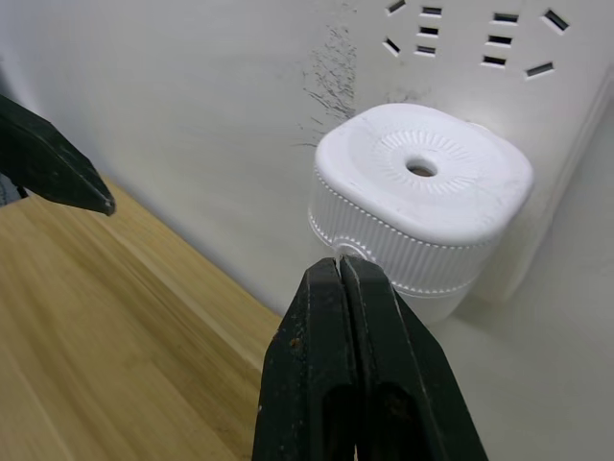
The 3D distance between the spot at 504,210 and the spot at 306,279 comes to six centimetres.
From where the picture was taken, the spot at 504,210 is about eleven centimetres away.
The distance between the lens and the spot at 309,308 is seven centimetres.
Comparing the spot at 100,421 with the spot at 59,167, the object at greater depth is the spot at 100,421.
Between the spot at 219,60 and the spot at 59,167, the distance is sixteen centimetres.
